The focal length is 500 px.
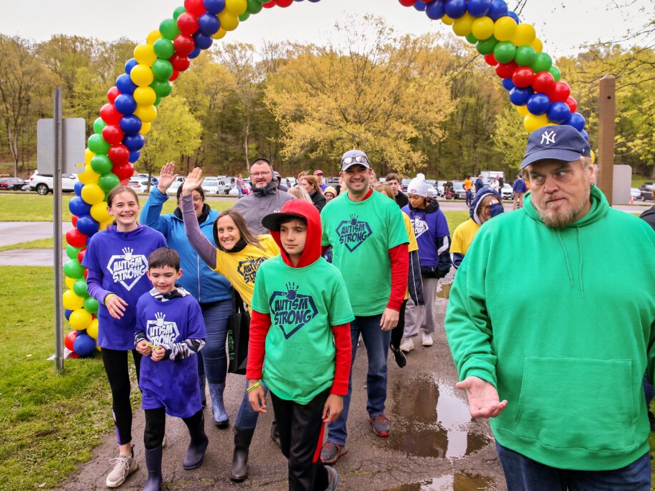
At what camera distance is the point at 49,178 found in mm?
36094

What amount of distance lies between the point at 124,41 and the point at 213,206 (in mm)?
37273

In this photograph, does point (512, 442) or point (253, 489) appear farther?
point (253, 489)

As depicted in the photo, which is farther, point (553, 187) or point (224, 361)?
point (224, 361)

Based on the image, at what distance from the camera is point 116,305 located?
3.65 metres

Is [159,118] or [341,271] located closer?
[341,271]

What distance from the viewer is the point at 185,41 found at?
613 cm

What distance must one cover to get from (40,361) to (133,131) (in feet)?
9.47

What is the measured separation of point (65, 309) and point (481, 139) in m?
55.3

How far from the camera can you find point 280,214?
112 inches

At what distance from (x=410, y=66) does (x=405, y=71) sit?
0.36 metres

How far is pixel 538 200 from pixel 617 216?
296 millimetres

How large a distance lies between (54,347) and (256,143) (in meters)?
53.5

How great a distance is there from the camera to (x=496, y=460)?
3.79 metres

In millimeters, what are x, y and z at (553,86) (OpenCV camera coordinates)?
(2685, -1890, 5885)

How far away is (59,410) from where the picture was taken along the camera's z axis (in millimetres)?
4700

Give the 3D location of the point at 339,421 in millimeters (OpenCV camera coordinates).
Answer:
(89, 1350, 3845)

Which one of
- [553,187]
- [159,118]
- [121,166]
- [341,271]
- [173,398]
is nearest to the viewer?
[553,187]

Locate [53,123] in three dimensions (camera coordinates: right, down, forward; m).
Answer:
(-2.93, -1.31, 5.48)

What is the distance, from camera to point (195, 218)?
394 cm

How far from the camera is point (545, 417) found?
1840 millimetres

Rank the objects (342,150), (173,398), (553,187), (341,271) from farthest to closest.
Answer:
(342,150)
(341,271)
(173,398)
(553,187)

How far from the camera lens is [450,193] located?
125 ft
